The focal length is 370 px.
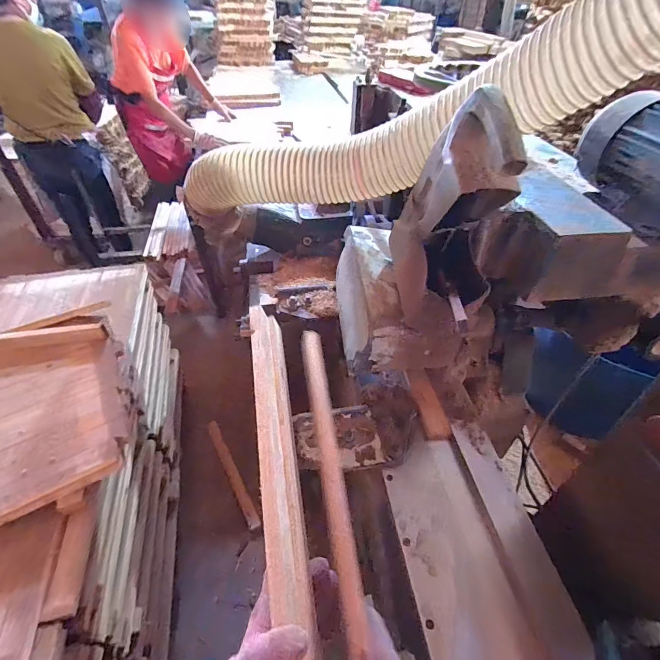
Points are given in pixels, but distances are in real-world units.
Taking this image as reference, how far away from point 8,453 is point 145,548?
0.446 m

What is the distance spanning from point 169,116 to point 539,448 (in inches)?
102.32

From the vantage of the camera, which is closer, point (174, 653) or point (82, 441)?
point (82, 441)

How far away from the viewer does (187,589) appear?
1277 mm

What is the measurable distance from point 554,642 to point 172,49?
2781 millimetres

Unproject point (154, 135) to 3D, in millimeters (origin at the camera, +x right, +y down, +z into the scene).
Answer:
(-1125, -1241, 2388)

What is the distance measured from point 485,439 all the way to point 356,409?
23.7 cm

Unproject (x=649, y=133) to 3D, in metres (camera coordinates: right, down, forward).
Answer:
(0.569, -0.350, 0.664)

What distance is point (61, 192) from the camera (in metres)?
1.978

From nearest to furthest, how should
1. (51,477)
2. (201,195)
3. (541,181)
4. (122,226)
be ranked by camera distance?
(51,477) → (541,181) → (201,195) → (122,226)

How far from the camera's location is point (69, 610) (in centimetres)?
60.3

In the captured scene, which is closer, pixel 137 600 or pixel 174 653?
pixel 137 600

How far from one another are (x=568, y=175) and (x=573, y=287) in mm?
540

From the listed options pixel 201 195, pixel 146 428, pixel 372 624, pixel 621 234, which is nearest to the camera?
pixel 372 624

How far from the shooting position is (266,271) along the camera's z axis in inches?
43.66

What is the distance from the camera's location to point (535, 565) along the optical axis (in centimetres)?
53.0

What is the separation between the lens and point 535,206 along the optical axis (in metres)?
0.672

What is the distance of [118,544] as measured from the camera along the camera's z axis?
82.4 cm

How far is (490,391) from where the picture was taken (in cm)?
101.2

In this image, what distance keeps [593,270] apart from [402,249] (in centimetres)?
34.4

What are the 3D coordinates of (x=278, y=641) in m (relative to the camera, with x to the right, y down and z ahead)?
(-0.044, 0.267, 0.320)

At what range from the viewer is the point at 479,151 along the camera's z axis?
515 millimetres

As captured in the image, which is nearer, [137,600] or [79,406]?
[79,406]
